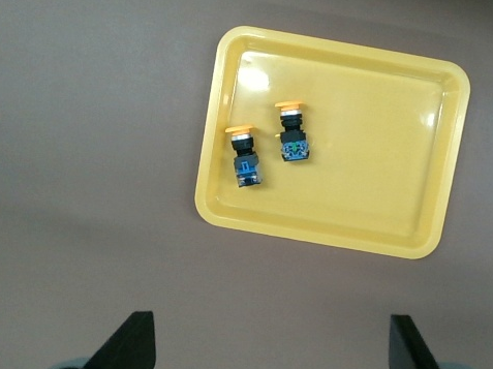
what correction lines the end effector up with the yellow tray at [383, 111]? horizontal and vertical
[centimeters]
12.6 to the right / 10.5 up
At what distance from the camera does the yellow tray appear? [centimeters] Leave out the unit.
54.8
